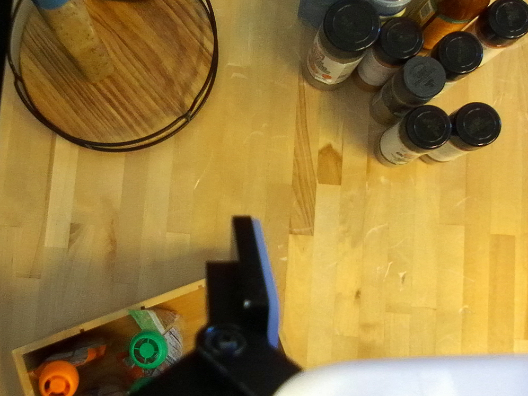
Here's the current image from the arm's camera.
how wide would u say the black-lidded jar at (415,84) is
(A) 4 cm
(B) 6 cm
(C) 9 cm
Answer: (A) 4 cm
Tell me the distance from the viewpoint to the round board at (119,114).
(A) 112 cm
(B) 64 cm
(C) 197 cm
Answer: (B) 64 cm
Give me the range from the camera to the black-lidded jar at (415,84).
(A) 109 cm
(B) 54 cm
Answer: (B) 54 cm
